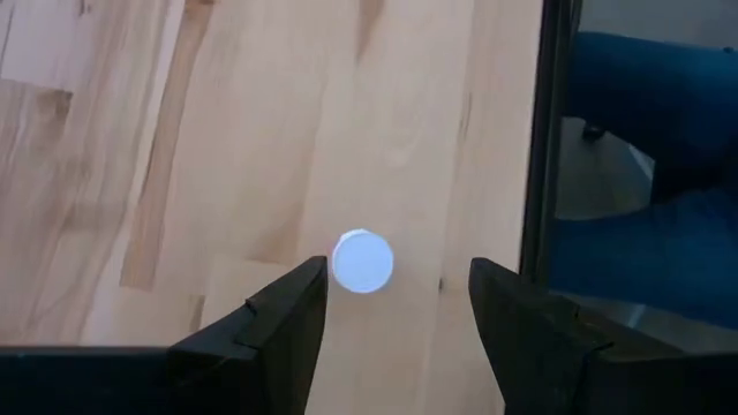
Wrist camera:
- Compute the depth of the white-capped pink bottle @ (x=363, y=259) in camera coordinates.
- 6.1 inches
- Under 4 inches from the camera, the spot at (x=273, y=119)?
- No
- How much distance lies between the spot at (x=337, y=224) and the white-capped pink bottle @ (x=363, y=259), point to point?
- 2.8 inches
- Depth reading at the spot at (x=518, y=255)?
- 9.5 inches
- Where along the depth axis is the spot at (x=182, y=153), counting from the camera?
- 8.3 inches
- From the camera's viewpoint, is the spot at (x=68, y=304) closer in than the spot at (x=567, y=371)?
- No
